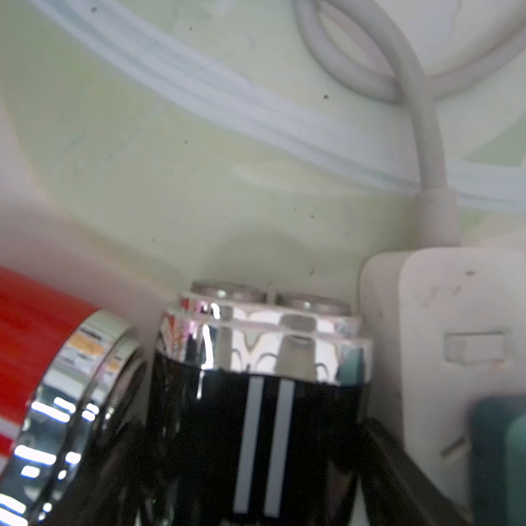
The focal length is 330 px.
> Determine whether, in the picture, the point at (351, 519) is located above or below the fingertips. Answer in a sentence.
The point at (351, 519) appears below the fingertips in the picture.
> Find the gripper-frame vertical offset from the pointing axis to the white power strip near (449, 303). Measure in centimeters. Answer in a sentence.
For the arm to point straight at the white power strip near (449, 303), its up/down shift in the gripper's frame is 3.8cm up.
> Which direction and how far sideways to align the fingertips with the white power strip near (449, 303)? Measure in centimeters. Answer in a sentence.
Seen from the wrist camera, the white power strip near (449, 303) is offset from the fingertips by 5.0cm right.
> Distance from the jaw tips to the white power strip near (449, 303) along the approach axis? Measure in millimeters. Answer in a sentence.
The approach depth from the fingertips to the white power strip near (449, 303) is about 7mm.
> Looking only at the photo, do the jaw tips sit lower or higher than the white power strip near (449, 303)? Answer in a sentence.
In the photo, the jaw tips appear lower than the white power strip near (449, 303).
